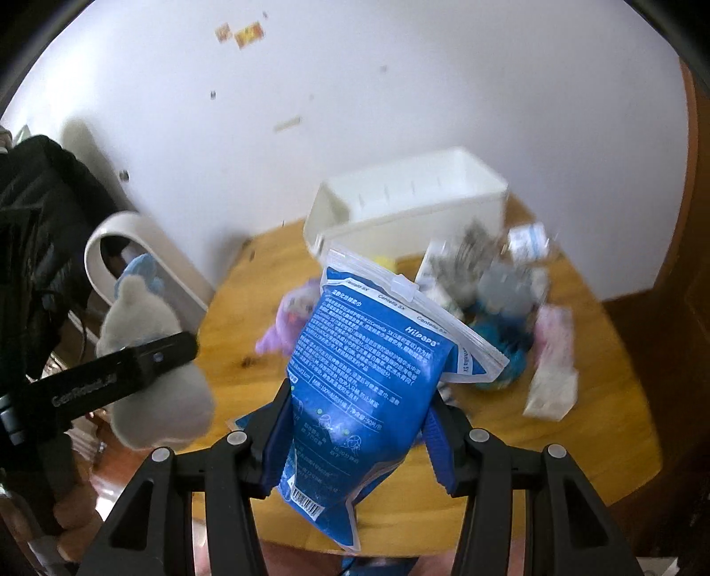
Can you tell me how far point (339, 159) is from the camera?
55.2 cm

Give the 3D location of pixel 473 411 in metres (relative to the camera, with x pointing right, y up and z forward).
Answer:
(0.109, -0.100, 0.234)

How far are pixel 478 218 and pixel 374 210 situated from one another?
272 mm

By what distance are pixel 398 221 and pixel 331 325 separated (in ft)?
0.946

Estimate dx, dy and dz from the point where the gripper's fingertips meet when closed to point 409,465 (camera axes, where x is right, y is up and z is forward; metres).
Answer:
(0.045, -0.109, 0.091)

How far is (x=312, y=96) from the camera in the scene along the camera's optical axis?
442 mm

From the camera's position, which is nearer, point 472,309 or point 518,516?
point 518,516

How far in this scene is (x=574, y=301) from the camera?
266mm

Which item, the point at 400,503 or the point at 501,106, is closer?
the point at 400,503

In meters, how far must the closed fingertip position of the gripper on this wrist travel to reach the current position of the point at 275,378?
0.248

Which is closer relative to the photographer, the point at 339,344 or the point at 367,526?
the point at 339,344

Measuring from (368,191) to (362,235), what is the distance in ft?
0.781

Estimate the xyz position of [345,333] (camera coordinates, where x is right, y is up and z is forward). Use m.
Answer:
(-0.006, -0.010, 0.107)

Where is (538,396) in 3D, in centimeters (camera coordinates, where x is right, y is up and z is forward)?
(14.9, -7.4, 18.4)

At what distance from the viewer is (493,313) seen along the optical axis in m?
0.258

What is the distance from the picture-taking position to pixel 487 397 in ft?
0.784

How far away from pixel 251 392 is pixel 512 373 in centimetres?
31.6

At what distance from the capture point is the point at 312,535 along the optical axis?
0.625ft

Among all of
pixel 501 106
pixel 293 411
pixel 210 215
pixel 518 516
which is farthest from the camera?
pixel 210 215

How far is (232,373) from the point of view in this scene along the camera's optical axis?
37.3 centimetres

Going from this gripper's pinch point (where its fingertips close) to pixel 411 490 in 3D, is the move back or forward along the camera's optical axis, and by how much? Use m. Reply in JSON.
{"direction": "forward", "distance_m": 0.073}

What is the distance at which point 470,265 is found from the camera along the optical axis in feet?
1.041

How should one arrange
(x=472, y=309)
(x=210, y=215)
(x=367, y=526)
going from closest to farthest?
(x=367, y=526) < (x=472, y=309) < (x=210, y=215)

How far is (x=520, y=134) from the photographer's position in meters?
0.456

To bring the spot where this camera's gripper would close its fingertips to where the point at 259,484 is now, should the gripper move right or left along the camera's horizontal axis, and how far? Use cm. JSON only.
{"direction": "left", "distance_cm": 3.0}

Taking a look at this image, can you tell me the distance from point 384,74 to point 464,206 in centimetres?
35.6

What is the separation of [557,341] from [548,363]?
0.090 feet
